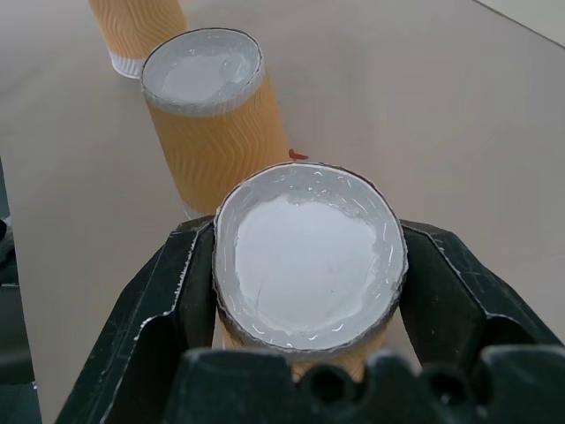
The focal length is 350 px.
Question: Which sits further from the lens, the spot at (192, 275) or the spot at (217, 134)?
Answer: The spot at (217, 134).

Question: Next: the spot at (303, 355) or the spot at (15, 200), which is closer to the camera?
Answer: The spot at (303, 355).

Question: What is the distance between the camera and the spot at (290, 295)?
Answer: 84 mm.

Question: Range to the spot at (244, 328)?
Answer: 78 mm.

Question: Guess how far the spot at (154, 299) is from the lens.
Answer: 61 mm.

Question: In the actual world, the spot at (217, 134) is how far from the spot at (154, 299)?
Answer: 90 mm.

